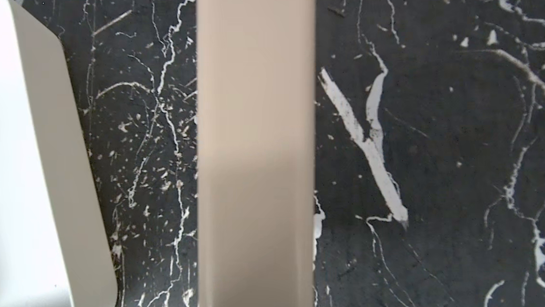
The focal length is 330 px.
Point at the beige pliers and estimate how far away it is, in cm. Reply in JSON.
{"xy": [257, 88], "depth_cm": 6.8}
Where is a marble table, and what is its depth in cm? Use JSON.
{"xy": [513, 148], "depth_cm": 15.0}
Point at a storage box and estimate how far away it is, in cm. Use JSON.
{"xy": [51, 128], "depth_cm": 16.3}
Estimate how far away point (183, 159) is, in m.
0.179
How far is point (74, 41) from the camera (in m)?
0.200
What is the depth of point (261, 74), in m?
0.068
